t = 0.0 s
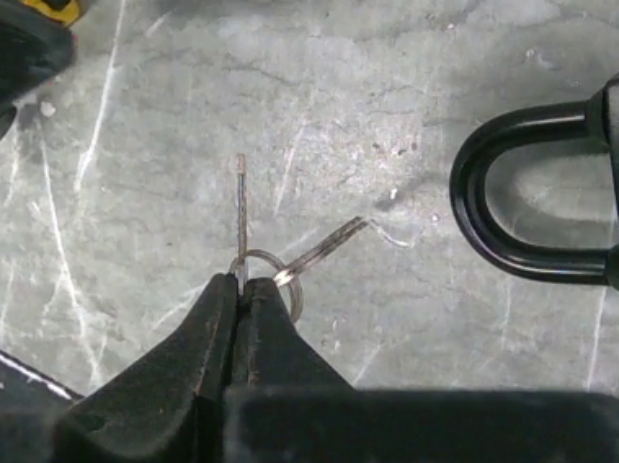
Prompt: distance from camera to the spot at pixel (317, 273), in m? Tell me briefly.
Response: 0.222m or so.

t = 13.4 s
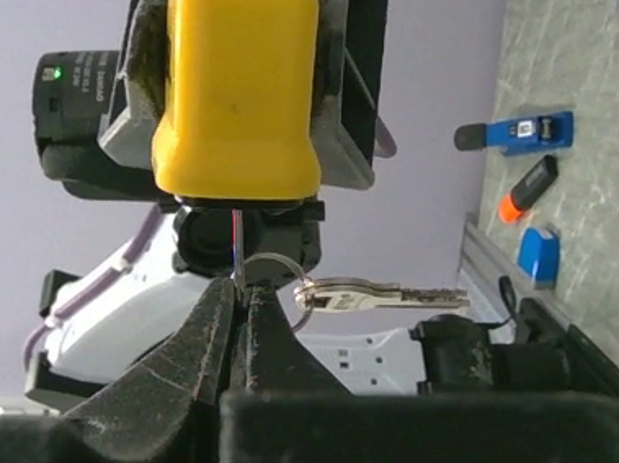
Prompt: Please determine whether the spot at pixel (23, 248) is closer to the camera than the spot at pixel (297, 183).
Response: No

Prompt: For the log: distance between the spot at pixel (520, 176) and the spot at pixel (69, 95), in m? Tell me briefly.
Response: 0.577m

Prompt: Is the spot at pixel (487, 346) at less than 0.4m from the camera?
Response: No

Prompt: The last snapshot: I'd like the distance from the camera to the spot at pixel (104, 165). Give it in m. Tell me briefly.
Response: Close to 0.290m.

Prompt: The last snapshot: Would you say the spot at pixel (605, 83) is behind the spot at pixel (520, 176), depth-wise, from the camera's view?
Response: No

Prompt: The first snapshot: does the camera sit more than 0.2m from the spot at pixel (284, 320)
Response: No

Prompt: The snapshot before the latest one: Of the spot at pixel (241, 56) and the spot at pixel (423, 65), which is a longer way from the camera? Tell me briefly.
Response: It's the spot at pixel (241, 56).

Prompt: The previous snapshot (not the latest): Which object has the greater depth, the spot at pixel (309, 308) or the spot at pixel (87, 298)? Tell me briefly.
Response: I'd go with the spot at pixel (87, 298).

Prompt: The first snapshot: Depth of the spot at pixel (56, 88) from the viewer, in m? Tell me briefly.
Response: About 0.257m from the camera.

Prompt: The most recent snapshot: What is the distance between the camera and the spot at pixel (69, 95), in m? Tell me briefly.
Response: Maybe 0.276m.

